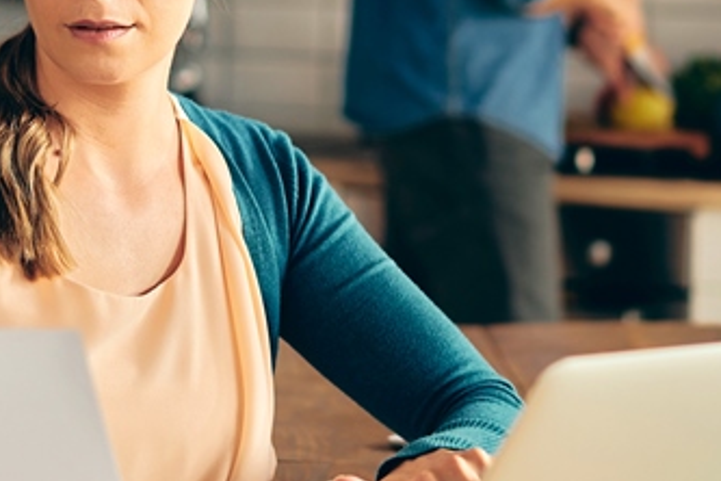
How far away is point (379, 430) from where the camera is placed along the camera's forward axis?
1767 mm

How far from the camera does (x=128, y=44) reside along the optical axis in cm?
141

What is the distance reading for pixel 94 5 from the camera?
4.54ft

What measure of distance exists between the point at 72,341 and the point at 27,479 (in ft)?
0.31

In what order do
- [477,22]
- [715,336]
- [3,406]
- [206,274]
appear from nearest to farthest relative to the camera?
1. [3,406]
2. [206,274]
3. [715,336]
4. [477,22]

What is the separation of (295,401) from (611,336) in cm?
50

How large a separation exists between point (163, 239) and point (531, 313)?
177 centimetres

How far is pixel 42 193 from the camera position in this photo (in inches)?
54.5

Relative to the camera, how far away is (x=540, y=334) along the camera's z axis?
224 centimetres

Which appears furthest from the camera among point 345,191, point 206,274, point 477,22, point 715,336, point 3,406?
point 345,191

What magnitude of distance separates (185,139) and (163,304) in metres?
0.15

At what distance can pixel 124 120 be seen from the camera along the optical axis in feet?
4.82

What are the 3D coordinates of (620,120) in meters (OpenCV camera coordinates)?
(0.49, -0.23, 3.85)

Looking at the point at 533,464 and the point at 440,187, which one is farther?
the point at 440,187

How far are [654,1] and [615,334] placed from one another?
1.95m

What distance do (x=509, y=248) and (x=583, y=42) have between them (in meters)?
0.62

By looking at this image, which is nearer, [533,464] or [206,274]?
[533,464]

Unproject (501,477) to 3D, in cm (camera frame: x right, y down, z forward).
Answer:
(7, 12, 102)

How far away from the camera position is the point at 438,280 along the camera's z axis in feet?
10.4

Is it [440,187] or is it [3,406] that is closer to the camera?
[3,406]

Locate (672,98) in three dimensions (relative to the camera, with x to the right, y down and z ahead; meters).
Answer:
(0.60, -0.27, 3.89)

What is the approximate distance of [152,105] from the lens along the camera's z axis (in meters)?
1.48

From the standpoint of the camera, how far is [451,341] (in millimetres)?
1568
